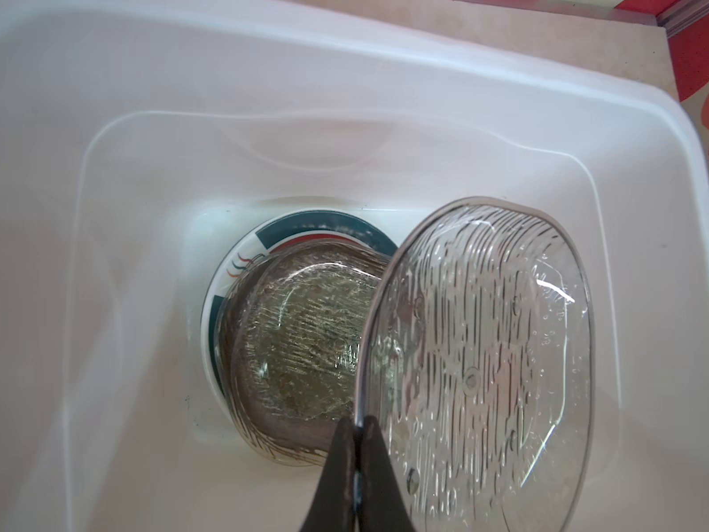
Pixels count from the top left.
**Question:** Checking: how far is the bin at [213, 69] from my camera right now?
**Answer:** about 11.2 centimeters

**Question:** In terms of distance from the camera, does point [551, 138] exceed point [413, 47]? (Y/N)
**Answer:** Y

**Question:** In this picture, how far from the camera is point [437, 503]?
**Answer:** about 12.0 centimeters

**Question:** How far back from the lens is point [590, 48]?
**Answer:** about 41.2 centimeters

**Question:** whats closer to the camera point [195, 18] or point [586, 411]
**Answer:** point [195, 18]

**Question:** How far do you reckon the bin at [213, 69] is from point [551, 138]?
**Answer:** about 18.9 centimeters

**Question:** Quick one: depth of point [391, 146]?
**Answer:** about 18.2 centimeters

